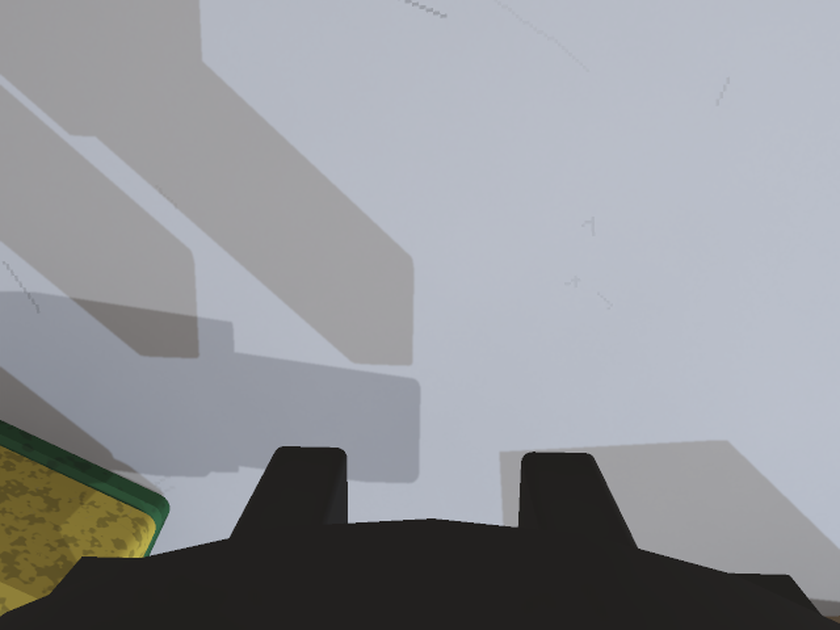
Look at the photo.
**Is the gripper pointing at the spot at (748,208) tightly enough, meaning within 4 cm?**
No

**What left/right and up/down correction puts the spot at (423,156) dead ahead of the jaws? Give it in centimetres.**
Left by 0.2 cm / up by 5.1 cm

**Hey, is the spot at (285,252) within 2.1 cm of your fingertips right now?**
No

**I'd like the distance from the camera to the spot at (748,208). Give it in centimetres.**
12.3 cm

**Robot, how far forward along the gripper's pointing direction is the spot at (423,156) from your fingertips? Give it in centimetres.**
2.2 cm

